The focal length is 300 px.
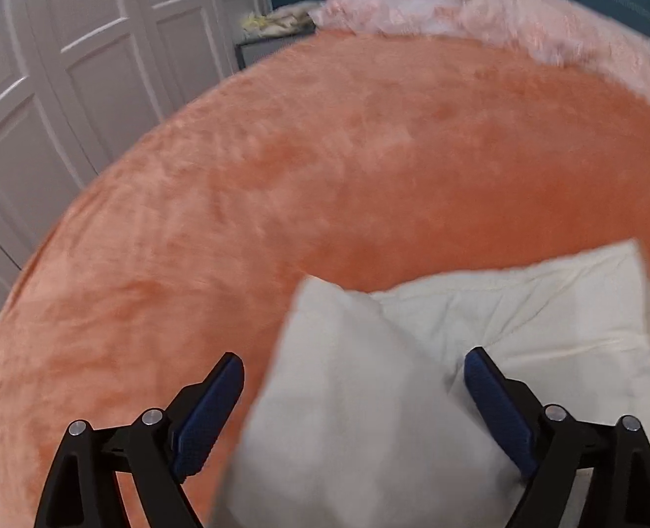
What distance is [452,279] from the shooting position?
13.7cm

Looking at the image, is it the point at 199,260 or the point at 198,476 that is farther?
the point at 199,260

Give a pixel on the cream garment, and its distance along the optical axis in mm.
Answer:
(524, 342), 110 mm

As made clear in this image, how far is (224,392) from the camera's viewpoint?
95 mm

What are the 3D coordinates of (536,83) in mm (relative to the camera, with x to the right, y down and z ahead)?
(339, -303, 342)

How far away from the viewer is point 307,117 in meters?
0.29

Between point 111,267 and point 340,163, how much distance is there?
19.6 cm

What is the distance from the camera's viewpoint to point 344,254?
0.17 m

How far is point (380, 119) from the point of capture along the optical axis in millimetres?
269

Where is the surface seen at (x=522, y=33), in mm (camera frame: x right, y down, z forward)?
(462, -571, 455)

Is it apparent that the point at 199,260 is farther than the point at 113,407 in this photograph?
Yes

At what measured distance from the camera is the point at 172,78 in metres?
0.89

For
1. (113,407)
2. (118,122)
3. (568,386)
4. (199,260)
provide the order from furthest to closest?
(118,122) → (199,260) → (113,407) → (568,386)

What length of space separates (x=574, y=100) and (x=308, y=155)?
1.433 ft

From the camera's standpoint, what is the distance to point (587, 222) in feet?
0.50

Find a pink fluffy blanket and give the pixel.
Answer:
[450,2]

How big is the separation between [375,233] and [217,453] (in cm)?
14.2

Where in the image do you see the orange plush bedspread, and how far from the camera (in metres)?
(352, 154), 0.230 metres

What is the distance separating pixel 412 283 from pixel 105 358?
0.18 m

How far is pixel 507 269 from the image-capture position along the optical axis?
0.14 meters
